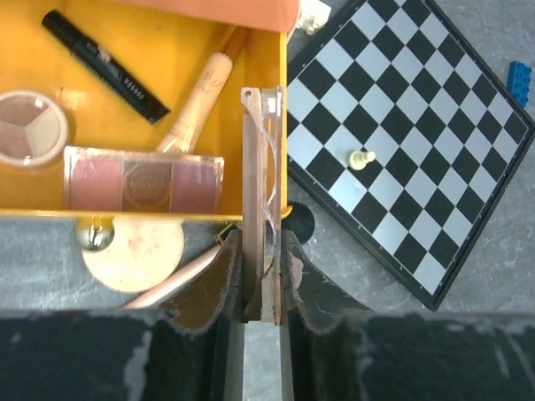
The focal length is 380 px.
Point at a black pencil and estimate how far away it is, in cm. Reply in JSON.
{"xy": [105, 54], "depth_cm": 25.6}
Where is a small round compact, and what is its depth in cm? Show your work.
Location: (23, 128)
Edge pixels: (23, 90), (23, 167)
Size in pixels = 167 - 90 = 77 px
Actual size ~ 4.9 cm
Distance = focal length * actual size / size in pixels = 380 * 4.9 / 77 = 24.2 cm
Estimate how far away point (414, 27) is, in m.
0.476
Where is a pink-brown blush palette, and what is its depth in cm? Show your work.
Location: (143, 180)
Edge pixels: (64, 177), (220, 186)
Size in pixels = sqrt((220 - 64)**2 + (186 - 177)**2) = 156 px
Actual size ~ 10.0 cm
Distance = focal length * actual size / size in pixels = 380 * 10.0 / 156 = 24.4 cm
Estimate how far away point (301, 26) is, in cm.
42.7
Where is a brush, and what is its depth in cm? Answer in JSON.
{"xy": [197, 100], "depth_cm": 27.5}
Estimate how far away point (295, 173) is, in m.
0.399
